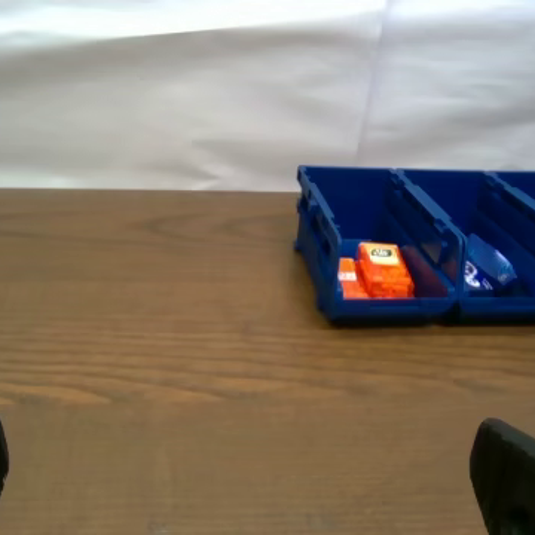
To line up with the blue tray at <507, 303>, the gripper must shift right.
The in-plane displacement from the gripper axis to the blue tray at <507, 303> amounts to 20.3 cm right and 12.0 cm down.
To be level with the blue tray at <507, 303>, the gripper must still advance 26.9 cm.
